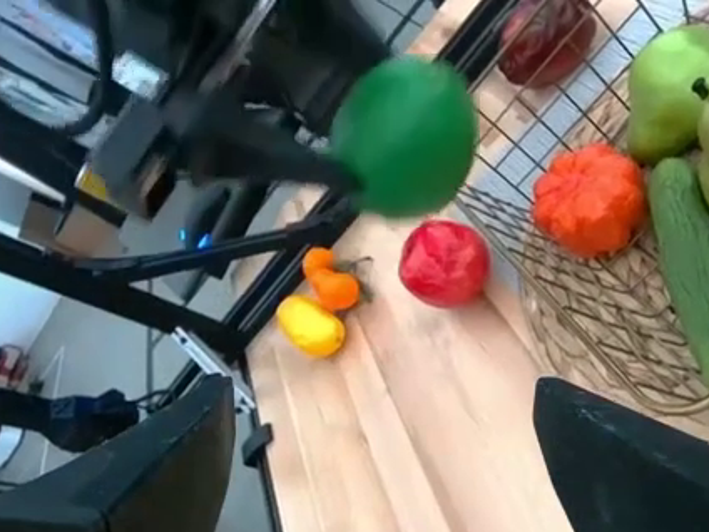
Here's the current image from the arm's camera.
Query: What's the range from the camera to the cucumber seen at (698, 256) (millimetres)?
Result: 324 millimetres
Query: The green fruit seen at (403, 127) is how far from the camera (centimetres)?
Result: 22.1 centimetres
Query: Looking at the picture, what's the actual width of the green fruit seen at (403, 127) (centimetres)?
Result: 6.2 centimetres
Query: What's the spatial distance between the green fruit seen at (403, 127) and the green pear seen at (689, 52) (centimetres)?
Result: 25.1 centimetres
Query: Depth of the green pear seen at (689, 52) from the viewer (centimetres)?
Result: 34.5 centimetres
